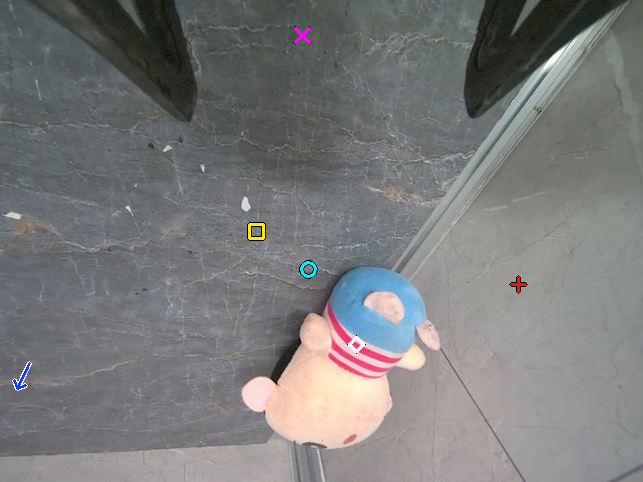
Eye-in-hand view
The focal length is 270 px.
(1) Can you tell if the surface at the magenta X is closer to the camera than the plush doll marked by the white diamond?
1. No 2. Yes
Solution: 2.
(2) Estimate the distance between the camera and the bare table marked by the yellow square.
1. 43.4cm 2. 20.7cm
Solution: 2.
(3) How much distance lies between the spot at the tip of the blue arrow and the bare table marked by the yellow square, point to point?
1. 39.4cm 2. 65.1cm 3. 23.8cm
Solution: 3.
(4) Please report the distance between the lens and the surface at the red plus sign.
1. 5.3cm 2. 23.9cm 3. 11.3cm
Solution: 2.
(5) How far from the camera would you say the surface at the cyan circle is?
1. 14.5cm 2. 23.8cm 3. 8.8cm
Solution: 2.
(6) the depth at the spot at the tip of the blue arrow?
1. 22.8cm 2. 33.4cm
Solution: 1.
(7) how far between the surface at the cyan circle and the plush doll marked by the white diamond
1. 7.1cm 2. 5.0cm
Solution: 1.
